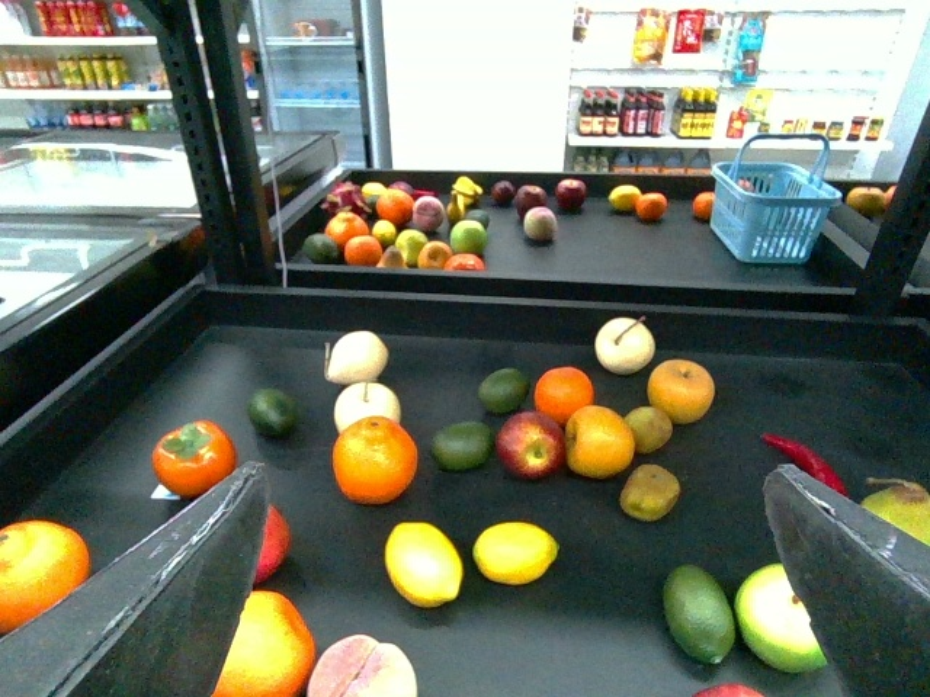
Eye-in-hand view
Range to the red apple at column 531, row 445, in cm? Use a full sentence. Looking through the camera, the red apple at column 531, row 445 is about 66.9 cm away.
Is it the blue basket at column 770, row 212 or the shelf at column 612, row 639 that's closer to the camera? Use a full sentence. Comparing how far the blue basket at column 770, row 212 and the shelf at column 612, row 639 are from the camera, the nearer is the shelf.
Quick one: is the red apple at column 531, row 445 under 6 cm wide? No.
Find the distance between the lemon at column 516, row 552 and the camera. I need it in cm. Use a full sentence. The distance from the camera to the lemon at column 516, row 552 comes out to 55.8 cm.
How wide is the lemon at column 516, row 552 where the fingers would close on it, in cm? Use a full sentence. In reality, the lemon at column 516, row 552 is 8.3 cm wide.
